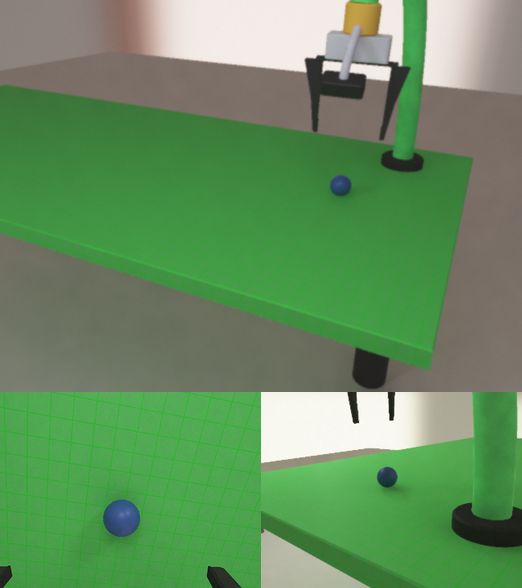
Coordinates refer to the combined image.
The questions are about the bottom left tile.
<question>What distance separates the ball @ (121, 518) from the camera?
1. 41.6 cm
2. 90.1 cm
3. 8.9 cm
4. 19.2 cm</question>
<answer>4.</answer>
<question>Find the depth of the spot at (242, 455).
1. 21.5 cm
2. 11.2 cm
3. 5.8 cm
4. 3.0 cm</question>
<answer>1.</answer>
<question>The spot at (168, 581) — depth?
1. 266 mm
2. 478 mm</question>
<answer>1.</answer>
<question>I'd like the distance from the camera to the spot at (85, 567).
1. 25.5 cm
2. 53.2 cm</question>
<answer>1.</answer>
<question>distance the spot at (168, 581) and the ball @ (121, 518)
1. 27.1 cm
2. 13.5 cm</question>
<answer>2.</answer>
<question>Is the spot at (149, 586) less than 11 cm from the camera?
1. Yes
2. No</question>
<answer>2.</answer>
